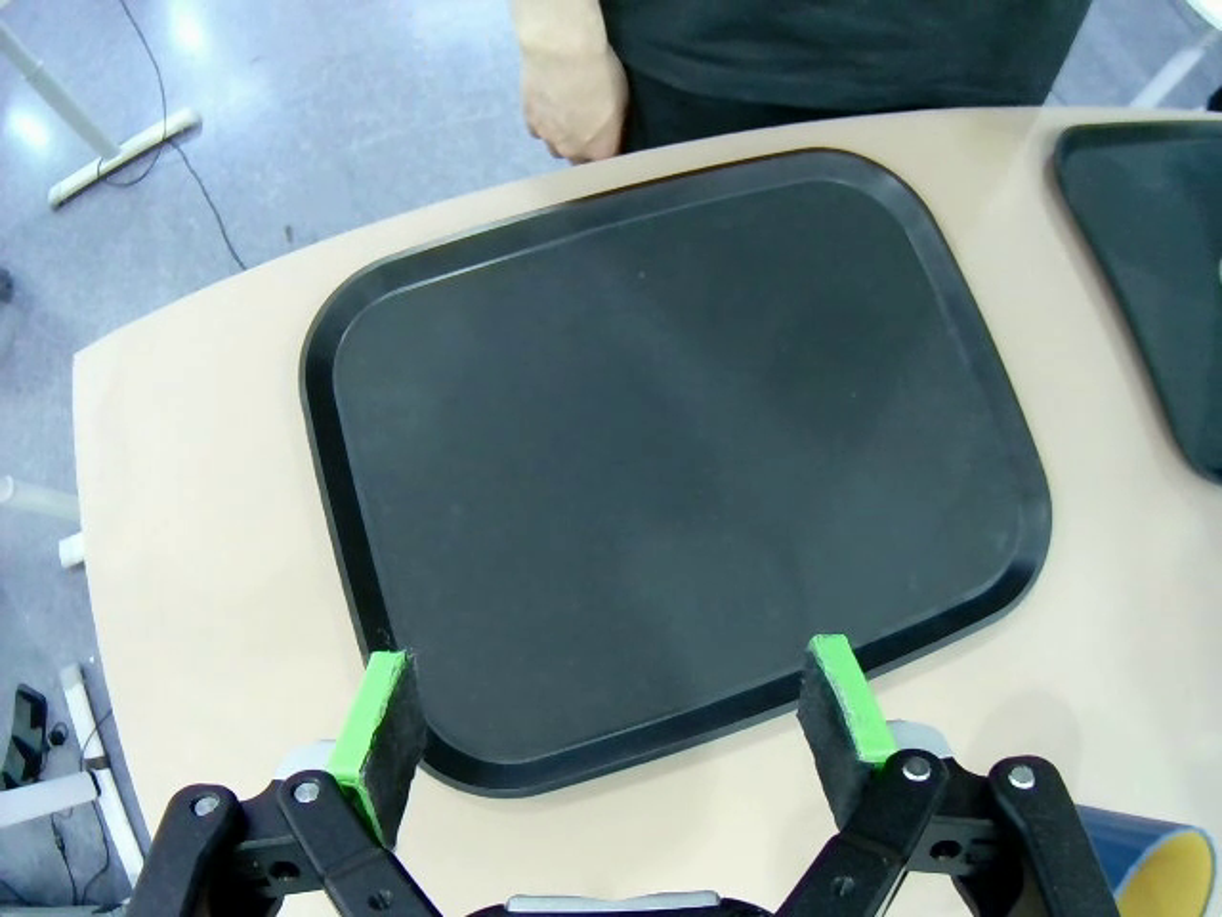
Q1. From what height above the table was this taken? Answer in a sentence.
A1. The camera is at 314 millimeters.

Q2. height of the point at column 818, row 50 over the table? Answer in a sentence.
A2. It's 23 millimeters up.

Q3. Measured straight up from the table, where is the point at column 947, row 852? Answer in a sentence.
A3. Its height is 217 millimeters.

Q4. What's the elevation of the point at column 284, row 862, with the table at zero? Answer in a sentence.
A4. It's 218 millimeters up.

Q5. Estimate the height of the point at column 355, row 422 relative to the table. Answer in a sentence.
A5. It's 0 millimeters up.

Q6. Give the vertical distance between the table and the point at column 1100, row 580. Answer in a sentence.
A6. It's 0 millimeters up.

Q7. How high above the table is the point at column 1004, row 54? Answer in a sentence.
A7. It's 39 millimeters up.

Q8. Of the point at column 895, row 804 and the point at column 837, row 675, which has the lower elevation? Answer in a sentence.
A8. The point at column 837, row 675 is lower.

